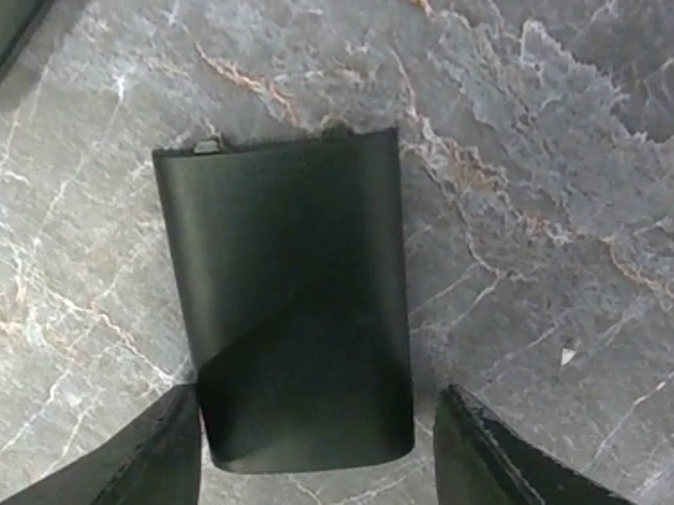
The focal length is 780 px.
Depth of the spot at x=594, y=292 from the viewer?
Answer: roughly 139 millimetres
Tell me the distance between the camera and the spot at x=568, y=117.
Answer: roughly 125 millimetres
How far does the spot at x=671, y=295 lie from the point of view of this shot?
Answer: roughly 140 millimetres
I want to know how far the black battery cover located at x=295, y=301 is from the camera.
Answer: roughly 130 millimetres
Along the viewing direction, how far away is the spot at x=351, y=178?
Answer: roughly 123 millimetres
